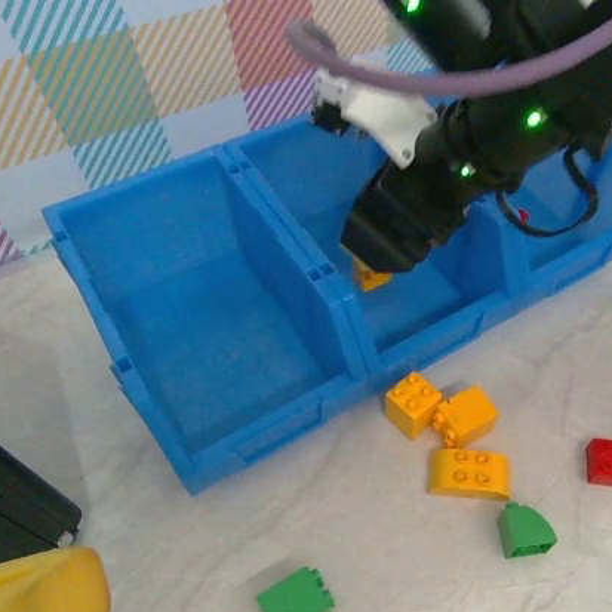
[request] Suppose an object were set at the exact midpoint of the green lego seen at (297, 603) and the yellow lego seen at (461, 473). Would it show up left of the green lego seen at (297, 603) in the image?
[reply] no
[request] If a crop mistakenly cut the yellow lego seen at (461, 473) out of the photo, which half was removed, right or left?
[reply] right
